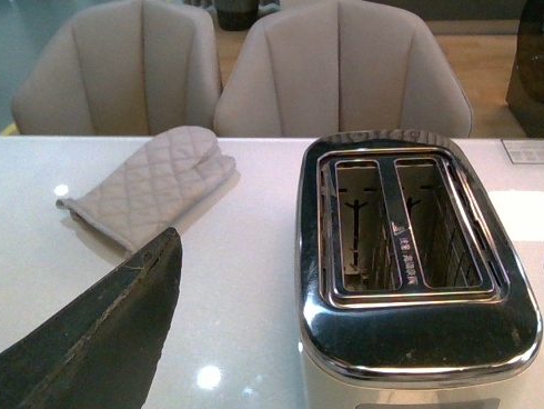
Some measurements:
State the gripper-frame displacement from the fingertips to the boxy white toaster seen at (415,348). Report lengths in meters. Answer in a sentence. The displacement from the fingertips to the boxy white toaster seen at (415,348) in the end-effector frame is 0.043 m to the right, 0.154 m down and 0.084 m forward.
